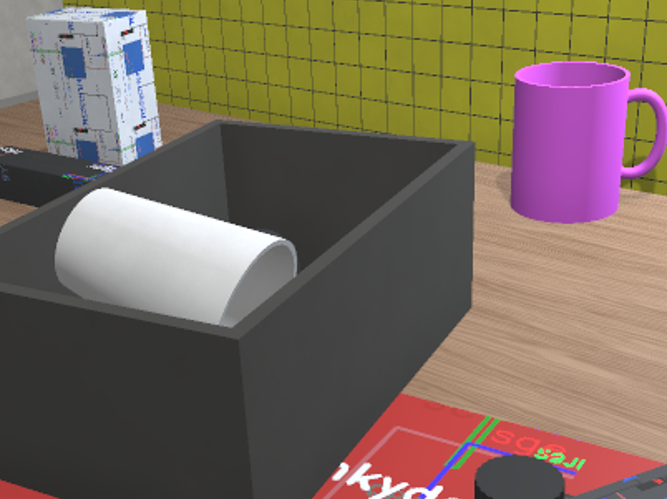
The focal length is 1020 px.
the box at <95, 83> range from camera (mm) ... 950
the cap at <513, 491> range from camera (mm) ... 483
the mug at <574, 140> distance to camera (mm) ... 836
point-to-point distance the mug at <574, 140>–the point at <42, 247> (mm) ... 445
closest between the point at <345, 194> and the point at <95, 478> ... point at <95, 478>
